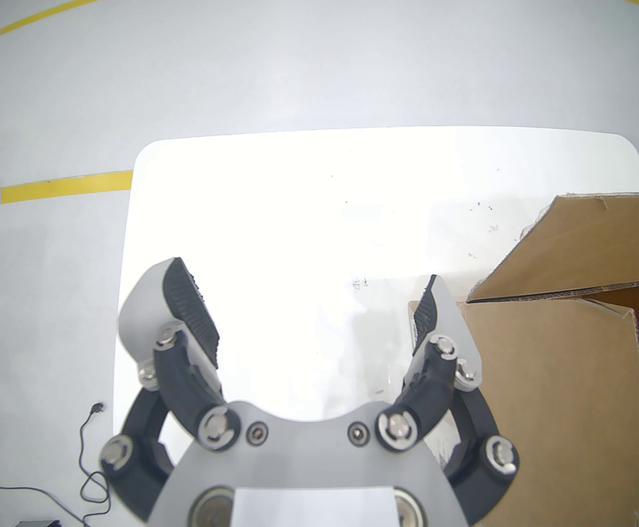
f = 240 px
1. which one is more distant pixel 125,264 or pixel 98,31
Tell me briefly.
That would be pixel 98,31.
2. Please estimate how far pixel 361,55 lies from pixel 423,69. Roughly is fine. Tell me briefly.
My estimate is 6 inches.
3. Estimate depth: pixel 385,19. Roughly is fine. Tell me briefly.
Somewhere near 22 inches.
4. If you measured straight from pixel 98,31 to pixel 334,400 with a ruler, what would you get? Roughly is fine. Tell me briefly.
roughly 45 inches
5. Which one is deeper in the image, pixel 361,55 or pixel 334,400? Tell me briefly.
Pixel 361,55 is further away.
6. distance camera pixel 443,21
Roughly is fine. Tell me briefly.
I'd estimate 22 inches.
